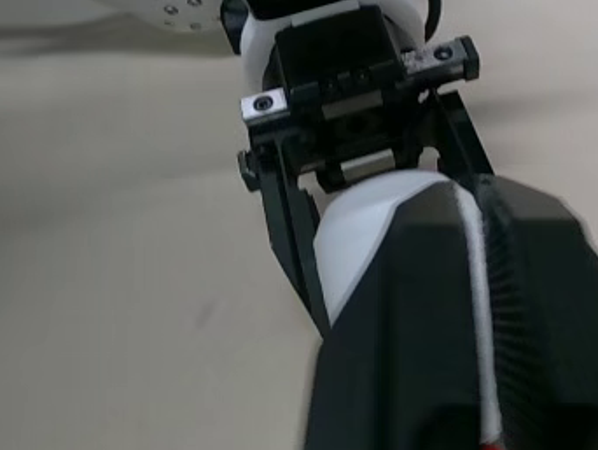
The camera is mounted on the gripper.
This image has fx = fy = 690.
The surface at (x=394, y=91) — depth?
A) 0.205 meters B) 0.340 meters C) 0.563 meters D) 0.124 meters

A

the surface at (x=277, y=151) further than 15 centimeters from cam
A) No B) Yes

B

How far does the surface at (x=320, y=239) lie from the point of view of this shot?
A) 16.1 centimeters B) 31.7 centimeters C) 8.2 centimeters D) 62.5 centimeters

A

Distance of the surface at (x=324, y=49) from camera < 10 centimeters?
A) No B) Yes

A

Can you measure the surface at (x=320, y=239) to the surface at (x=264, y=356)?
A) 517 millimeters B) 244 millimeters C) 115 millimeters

C

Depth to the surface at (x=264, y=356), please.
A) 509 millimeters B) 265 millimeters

B

